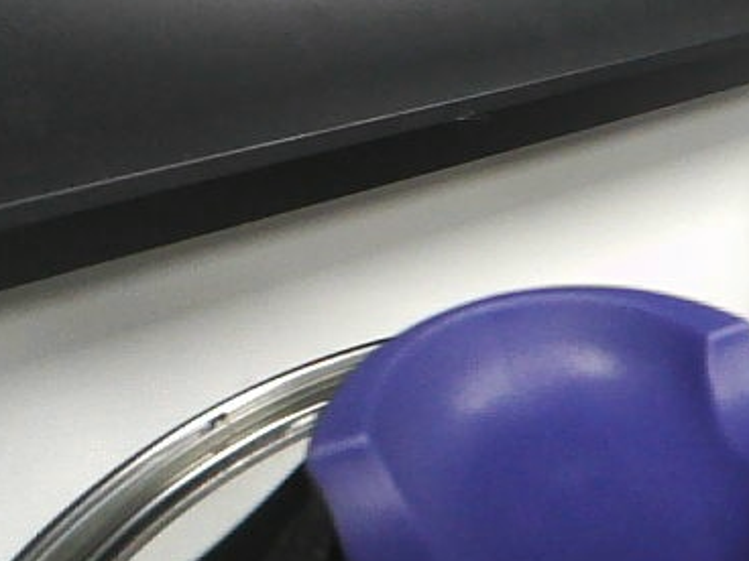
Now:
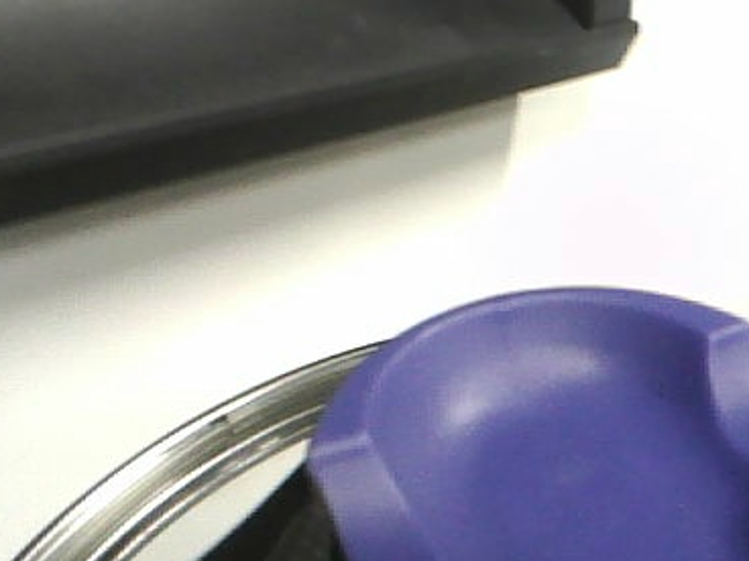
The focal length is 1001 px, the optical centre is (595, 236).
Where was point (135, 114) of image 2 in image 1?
[601, 54]
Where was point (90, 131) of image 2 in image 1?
[569, 68]
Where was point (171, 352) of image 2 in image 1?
[590, 273]
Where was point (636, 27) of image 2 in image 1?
out of view
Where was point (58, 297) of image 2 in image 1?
[510, 218]
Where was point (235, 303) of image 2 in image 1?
[639, 233]
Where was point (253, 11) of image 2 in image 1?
out of view
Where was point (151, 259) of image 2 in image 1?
[578, 188]
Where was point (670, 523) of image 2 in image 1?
moved
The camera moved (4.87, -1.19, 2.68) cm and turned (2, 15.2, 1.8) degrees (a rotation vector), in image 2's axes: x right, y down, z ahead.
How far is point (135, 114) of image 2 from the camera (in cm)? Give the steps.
In image 1: (601, 54)
Lens distortion: small
Without the rotation = (601, 54) rotated by (-2, -15.2, -1.8) degrees = (325, 89)
Shift in x = 325 - 135 = 190 px
Pixels from centre = 325 - 595 = -270 px
Depth = (focal length · move right - pixels from centre · move ahead) / shift = (1001 · 4.87 - (-270) · 2.68) / 190 = (4874.87 - (-723.6)) / 190 = 5598.47 / 190 = 29.5 cm
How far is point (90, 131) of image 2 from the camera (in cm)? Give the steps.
In image 1: (569, 68)
Lens distortion: small
Without the rotation = (569, 68) rotated by (-2, -15.2, -1.8) degrees = (291, 103)
Shift in x = 291 - 90 = 201 px
Pixels from centre = 291 - 595 = -304 px
Depth = (focal length · move right - pixels from centre · move ahead) / shift = (1001 · 4.87 - (-304) · 2.68) / 201 = (4874.87 - (-814.72)) / 201 = 5689.59 / 201 = 28.3 cm
